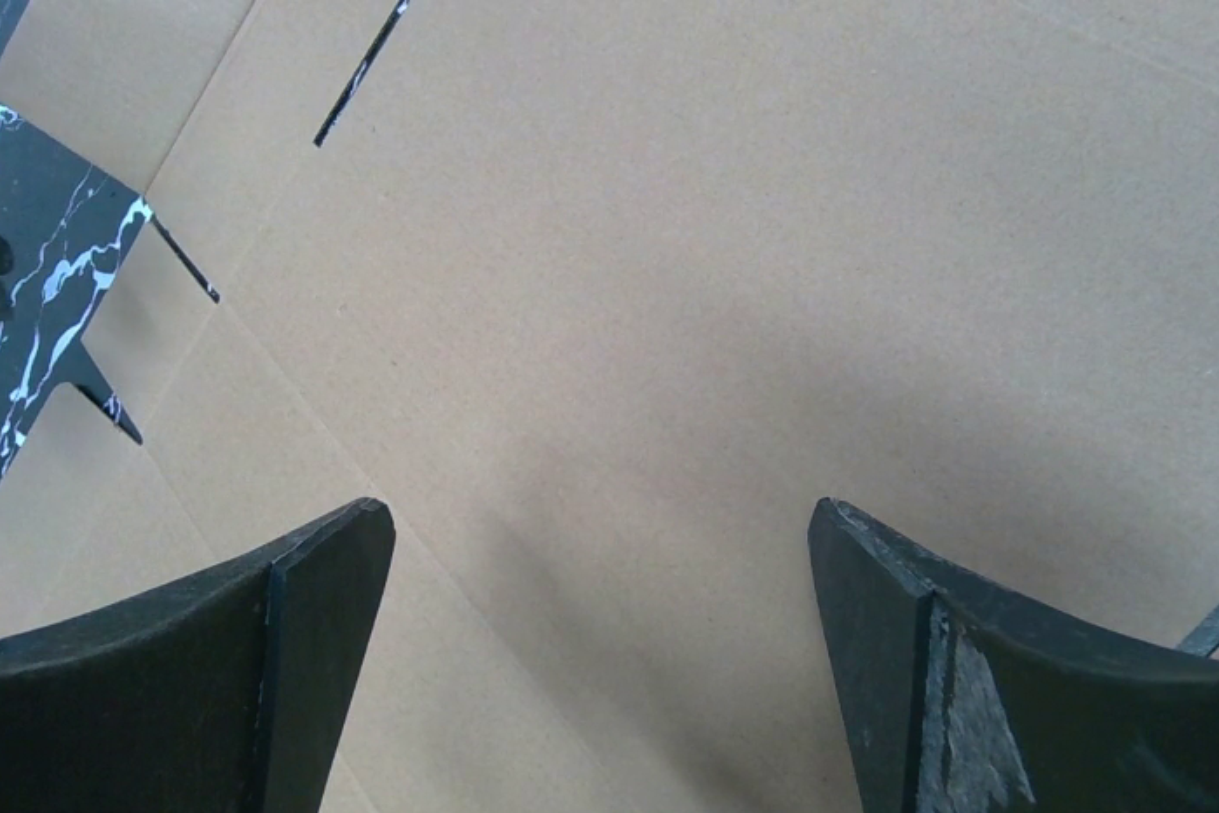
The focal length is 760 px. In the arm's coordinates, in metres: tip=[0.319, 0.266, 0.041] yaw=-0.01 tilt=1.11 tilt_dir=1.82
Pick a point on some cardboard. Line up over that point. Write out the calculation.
Cardboard: at (696, 266)
Going straight down, the gripper lands at: (651, 521)
Error right in the image ≈ 0.012 m
Error up in the image ≈ 0.058 m
Image right, in the arm's axes = (cos(yaw), sin(yaw)) = (cos(-0.01), sin(-0.01)) = (1.000, -0.010)
Image up, in the arm's axes = (-sin(yaw), cos(yaw)) = (0.010, 1.000)
Move = error right * image right + error up * image up = 0.012 * (1.000, -0.010) + 0.058 * (0.010, 1.000) = (0.013, 0.058) m
Target = tip + move = (0.319, 0.266) + (0.013, 0.058) = (0.332, 0.324) m
Distance to move = sqrt(0.013^2 + 0.058^2) = 0.059 m
Already lined up (within 0.02 m)? 0.059 >= 0.02, so no
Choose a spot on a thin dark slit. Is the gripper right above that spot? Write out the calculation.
Thin dark slit: at (374, 51)
Going straight down, the gripper lands at: (651, 521)
Error right in the image ≈ -0.091 m
Error up in the image ≈ 0.147 m
Image right, in the arm's axes = (cos(yaw), sin(yaw)) = (cos(-0.01), sin(-0.01)) = (1.000, -0.010)
Image up, in the arm's axes = (-sin(yaw), cos(yaw)) = (0.010, 1.000)
Move = error right * image right + error up * image up = -0.091 * (1.000, -0.010) + 0.147 * (0.010, 1.000) = (-0.090, 0.148) m
Target = tip + move = (0.319, 0.266) + (-0.090, 0.148) = (0.229, 0.414) m
Distance to move = sqrt((-0.090)^2 + 0.148^2) = 0.173 m
Lined up (within 0.02 m)? 0.173 >= 0.02, so no
